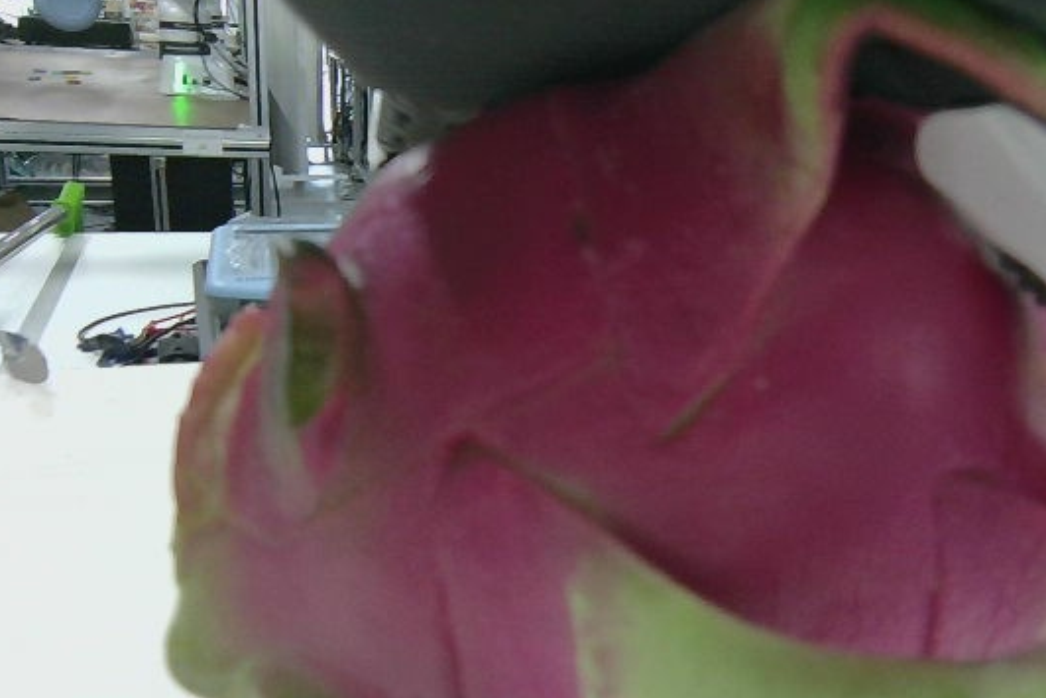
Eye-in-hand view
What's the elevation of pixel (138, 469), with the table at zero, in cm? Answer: 0.0
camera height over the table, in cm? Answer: 21.1
